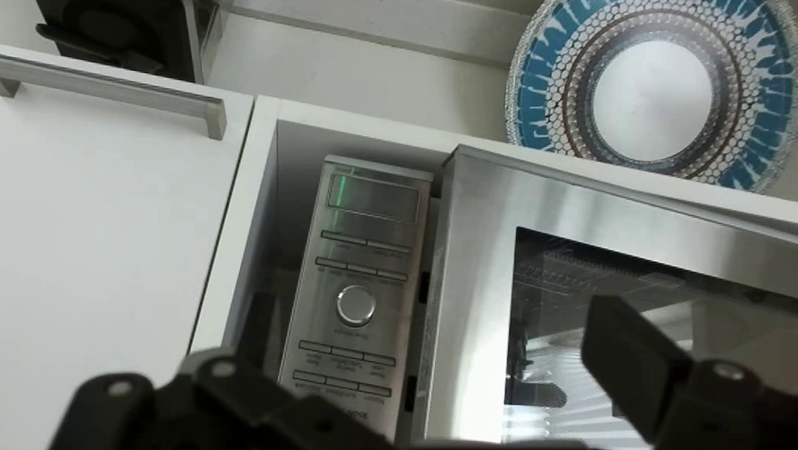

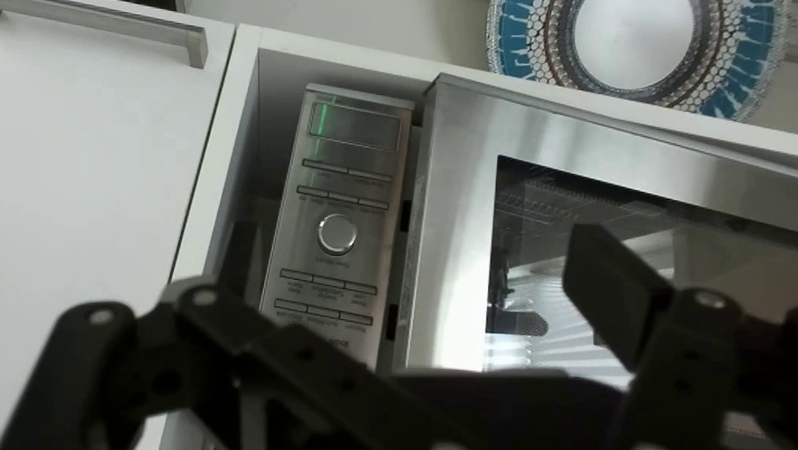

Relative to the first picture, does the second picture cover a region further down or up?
down
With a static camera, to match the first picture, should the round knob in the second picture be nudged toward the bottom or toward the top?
toward the bottom
